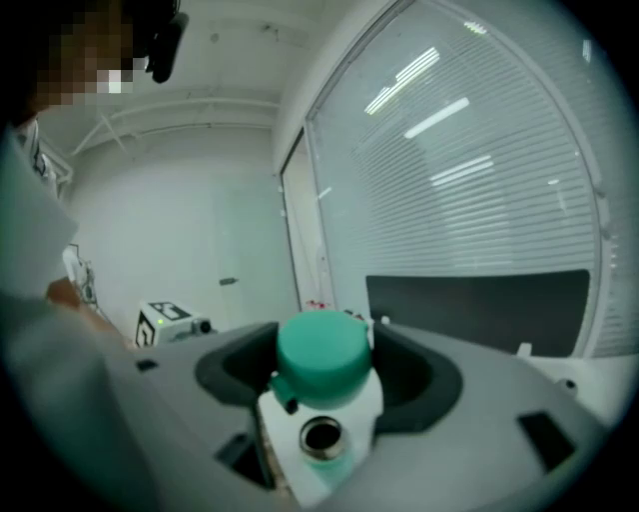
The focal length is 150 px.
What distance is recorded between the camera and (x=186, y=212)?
4.793 ft

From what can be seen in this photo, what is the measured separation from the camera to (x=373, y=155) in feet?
2.03

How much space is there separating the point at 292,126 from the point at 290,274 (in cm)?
176.5

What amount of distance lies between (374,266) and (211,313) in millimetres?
1847

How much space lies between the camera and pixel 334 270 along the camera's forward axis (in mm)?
1025

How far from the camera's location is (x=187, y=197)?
149.2cm

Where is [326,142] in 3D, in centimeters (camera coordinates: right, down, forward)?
(3.3, -77.7, 92.2)

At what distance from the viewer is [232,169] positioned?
184.4 cm

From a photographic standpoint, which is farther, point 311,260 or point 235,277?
point 311,260

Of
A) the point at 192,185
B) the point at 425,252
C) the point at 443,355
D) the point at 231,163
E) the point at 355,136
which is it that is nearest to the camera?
the point at 443,355

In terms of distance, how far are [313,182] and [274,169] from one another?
4.416 ft

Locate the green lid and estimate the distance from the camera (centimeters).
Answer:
[322,365], 6.6 centimeters

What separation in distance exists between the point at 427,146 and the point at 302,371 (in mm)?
672

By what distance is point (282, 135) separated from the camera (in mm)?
1654

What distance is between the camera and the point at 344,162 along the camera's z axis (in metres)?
0.80

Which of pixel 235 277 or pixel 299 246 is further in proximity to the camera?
pixel 299 246

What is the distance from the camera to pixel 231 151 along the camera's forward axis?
185.0 centimetres

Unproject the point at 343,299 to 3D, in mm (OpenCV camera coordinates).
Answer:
(144, 315, 969)
